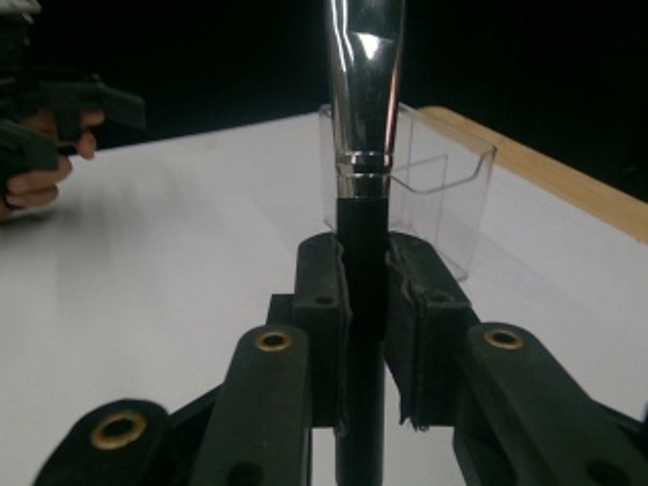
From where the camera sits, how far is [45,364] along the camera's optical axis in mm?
267

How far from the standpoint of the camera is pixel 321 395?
0.232ft

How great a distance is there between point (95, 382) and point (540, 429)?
0.875ft

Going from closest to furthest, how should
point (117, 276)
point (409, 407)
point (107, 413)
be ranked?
point (107, 413)
point (409, 407)
point (117, 276)

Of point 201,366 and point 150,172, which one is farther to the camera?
point 150,172

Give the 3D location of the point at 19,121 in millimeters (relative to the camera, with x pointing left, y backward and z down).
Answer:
(229, -330, -91)

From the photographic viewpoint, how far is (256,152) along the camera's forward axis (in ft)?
1.70

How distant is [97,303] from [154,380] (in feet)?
0.29

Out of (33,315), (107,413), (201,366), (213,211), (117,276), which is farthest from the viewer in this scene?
(213,211)

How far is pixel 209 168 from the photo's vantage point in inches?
19.01

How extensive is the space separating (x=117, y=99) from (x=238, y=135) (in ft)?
0.69

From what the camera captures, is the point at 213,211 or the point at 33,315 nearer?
the point at 33,315

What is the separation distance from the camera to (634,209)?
1.429 feet

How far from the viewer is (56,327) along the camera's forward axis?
0.29 meters

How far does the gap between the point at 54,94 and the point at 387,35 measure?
0.35 metres

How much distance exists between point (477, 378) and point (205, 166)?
18.30 inches

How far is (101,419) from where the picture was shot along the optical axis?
0.05 meters

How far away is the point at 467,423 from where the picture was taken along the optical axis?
70mm

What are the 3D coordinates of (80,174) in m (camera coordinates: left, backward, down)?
(0.259, -0.470, -0.073)

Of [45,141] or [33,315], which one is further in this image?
[33,315]

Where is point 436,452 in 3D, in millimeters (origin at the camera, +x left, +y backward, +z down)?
(-56, -221, 105)

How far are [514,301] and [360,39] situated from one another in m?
0.27

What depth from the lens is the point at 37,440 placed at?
0.744ft
